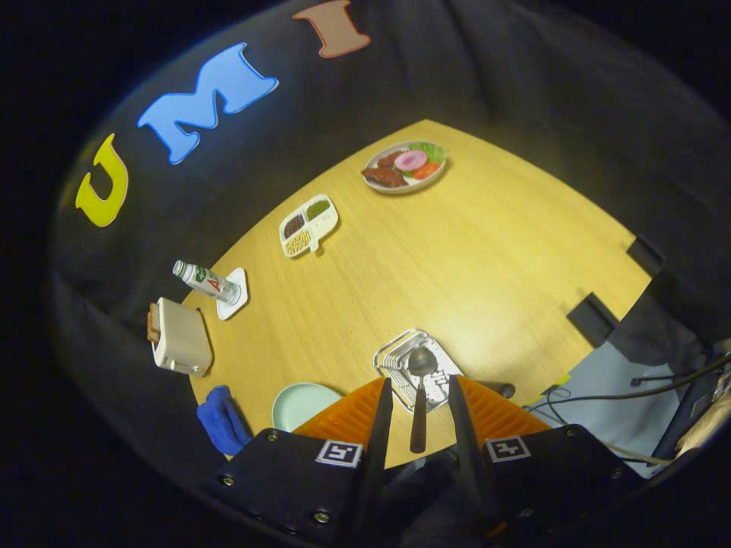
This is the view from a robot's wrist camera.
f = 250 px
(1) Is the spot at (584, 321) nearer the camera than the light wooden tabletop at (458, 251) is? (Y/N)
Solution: Y
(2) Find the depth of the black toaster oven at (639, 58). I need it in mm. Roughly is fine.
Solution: not in this picture
